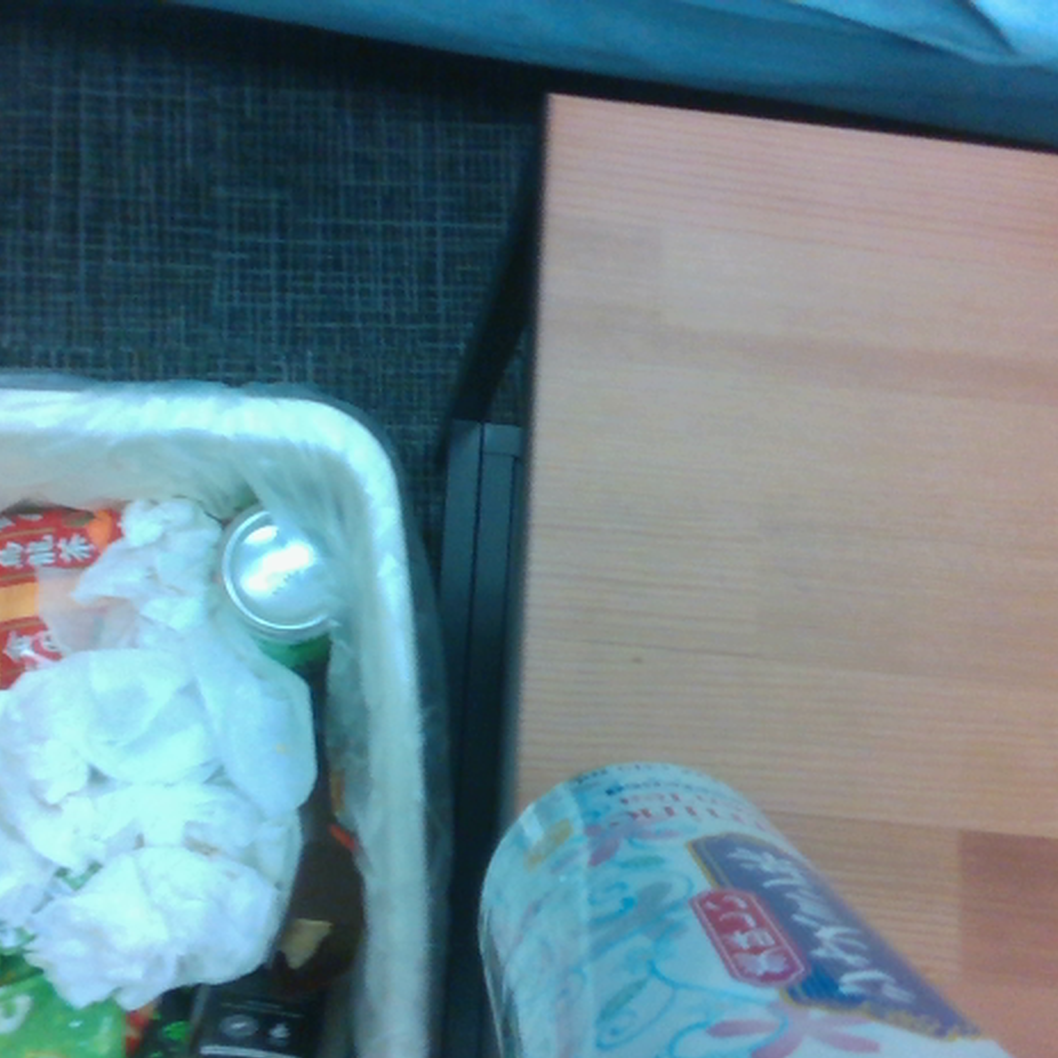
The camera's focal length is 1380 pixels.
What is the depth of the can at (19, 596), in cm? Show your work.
True span ≈ 6.8 cm
Endpoints: (19, 508), (19, 675)
Span in the image = 675 − 508 = 167 px
Depth = focal length × true span / span in the image = 1380 × 6.8 / 167 = 56.2 cm
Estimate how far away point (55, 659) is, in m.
0.567
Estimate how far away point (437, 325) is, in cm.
85.6
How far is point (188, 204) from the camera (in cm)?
84.6
